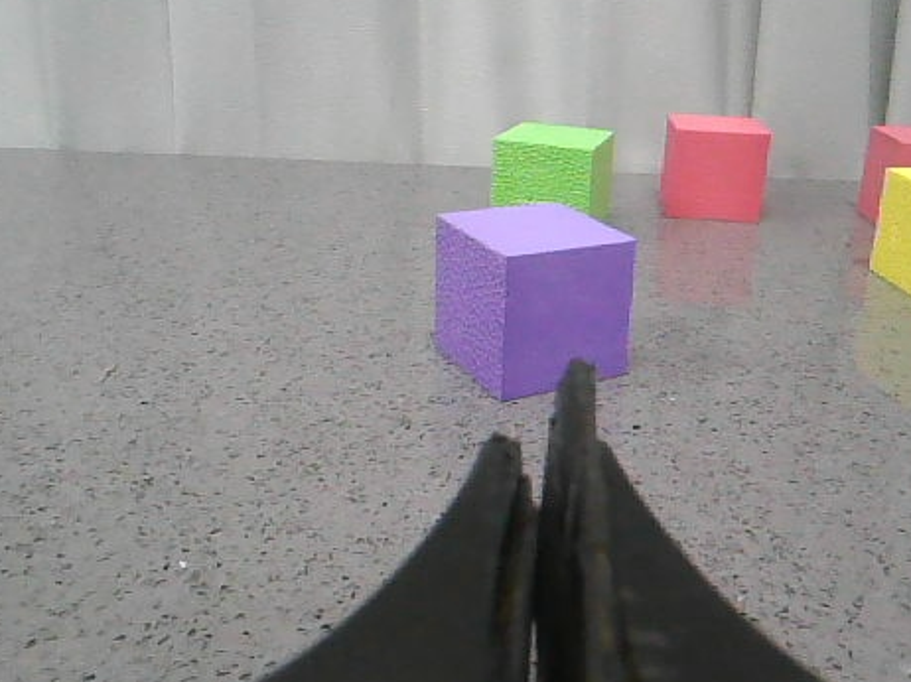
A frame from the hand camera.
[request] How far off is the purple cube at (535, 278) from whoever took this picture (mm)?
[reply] approx. 360 millimeters
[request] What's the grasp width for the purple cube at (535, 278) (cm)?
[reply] approx. 8.1 centimeters
